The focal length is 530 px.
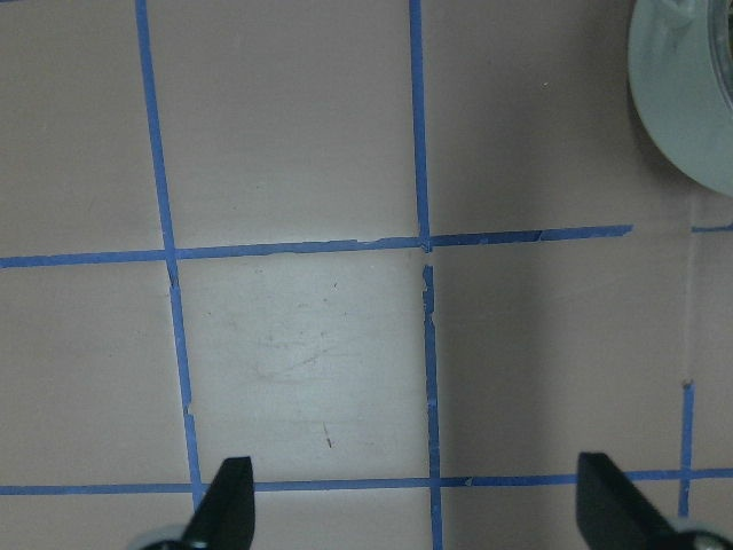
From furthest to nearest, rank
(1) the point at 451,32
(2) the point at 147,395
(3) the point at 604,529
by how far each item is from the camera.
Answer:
1. (2) the point at 147,395
2. (1) the point at 451,32
3. (3) the point at 604,529

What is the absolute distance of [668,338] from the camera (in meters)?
0.484

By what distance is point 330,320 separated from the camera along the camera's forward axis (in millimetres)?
496

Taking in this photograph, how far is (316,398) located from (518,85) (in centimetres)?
33.6

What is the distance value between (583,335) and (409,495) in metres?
0.228

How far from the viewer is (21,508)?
1.781 ft

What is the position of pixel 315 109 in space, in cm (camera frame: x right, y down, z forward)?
(-4.7, -14.7, 46.5)

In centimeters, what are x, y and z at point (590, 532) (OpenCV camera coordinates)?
(5.7, 6.6, 13.7)

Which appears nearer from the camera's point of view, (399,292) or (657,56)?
(657,56)

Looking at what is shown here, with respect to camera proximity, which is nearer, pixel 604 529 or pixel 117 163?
pixel 604 529

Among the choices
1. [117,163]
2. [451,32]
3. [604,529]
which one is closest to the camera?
[604,529]

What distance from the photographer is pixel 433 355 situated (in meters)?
0.497

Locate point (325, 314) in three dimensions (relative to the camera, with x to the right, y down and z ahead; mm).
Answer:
(-41, 35, 495)

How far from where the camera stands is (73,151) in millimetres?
481

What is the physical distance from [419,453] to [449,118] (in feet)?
1.027

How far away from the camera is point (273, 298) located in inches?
19.47

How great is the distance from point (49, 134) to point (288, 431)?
351mm

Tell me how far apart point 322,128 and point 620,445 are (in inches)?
15.91

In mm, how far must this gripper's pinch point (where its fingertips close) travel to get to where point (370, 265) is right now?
333

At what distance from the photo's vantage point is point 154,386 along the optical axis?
514 mm

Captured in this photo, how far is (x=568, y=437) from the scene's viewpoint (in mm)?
505

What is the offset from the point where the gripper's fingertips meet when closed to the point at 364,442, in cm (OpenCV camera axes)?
(-1.7, 10.3, 35.4)

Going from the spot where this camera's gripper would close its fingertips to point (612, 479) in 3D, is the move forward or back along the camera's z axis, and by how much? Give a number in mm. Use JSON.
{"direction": "back", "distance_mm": 32}

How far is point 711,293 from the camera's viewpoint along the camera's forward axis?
0.476 meters

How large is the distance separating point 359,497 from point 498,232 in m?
0.291

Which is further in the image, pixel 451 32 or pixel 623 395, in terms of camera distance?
pixel 623 395

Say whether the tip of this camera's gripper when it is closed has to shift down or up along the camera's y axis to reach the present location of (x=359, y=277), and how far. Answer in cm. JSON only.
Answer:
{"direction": "up", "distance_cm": 5.7}
